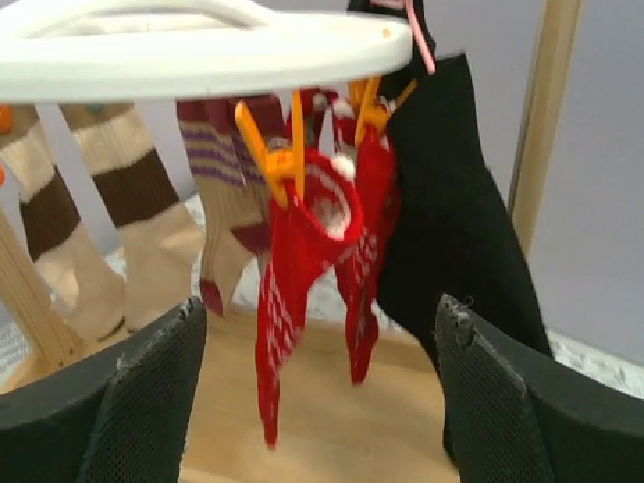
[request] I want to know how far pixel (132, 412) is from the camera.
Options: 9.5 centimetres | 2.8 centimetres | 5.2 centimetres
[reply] 9.5 centimetres
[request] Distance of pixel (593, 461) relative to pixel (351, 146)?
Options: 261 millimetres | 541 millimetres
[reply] 261 millimetres
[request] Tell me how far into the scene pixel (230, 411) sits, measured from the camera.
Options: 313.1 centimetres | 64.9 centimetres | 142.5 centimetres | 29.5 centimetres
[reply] 64.9 centimetres
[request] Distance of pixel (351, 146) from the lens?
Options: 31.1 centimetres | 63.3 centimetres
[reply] 31.1 centimetres
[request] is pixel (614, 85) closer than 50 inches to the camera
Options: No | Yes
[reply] Yes
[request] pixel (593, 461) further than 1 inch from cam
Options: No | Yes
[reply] Yes
